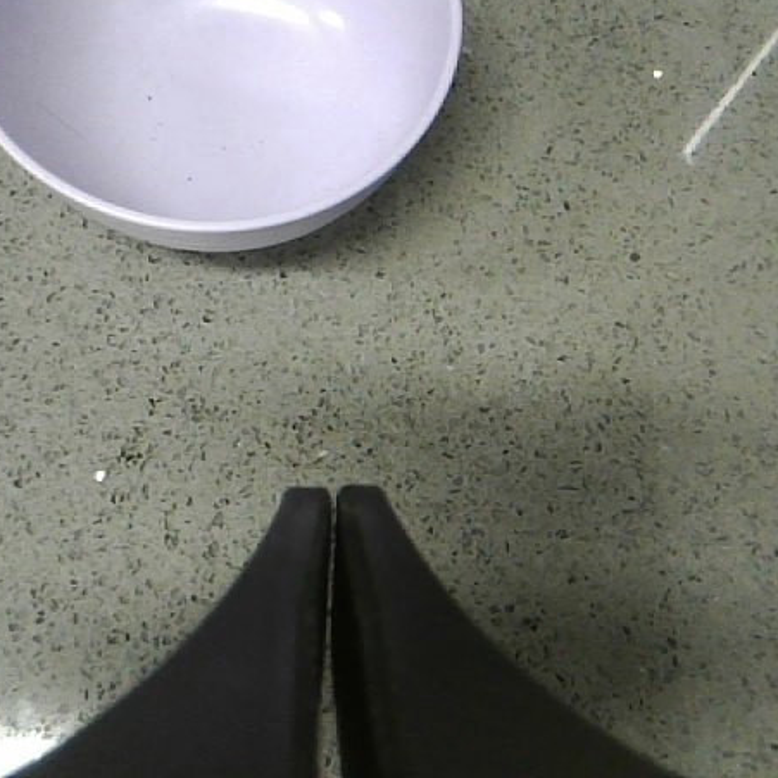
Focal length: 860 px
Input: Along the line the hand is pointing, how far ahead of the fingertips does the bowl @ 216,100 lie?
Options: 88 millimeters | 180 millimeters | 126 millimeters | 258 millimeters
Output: 180 millimeters
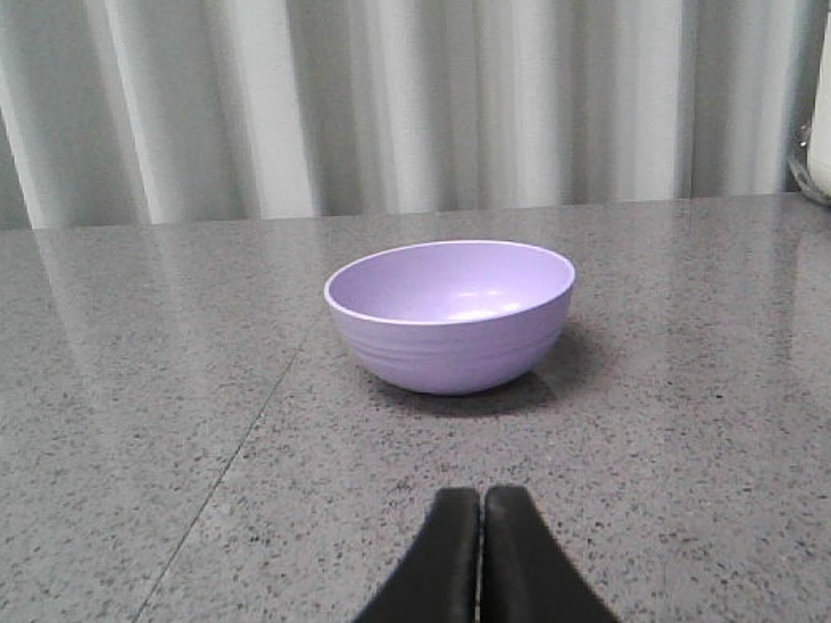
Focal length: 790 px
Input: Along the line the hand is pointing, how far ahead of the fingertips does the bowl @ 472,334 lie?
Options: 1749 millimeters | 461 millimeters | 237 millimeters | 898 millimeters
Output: 237 millimeters
